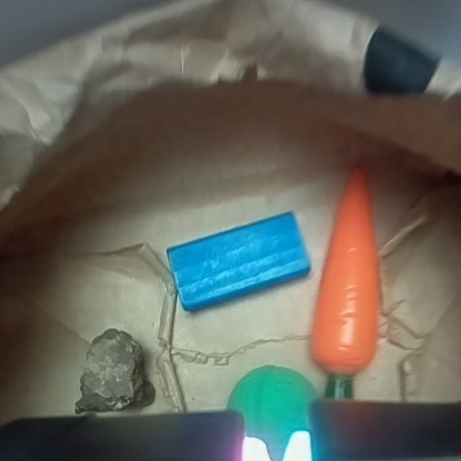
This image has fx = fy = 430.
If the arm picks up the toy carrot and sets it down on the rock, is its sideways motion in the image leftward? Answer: Yes.
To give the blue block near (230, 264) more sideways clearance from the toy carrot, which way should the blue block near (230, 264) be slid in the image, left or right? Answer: Left.
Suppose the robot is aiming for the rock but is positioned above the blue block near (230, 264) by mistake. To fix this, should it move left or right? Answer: Left.
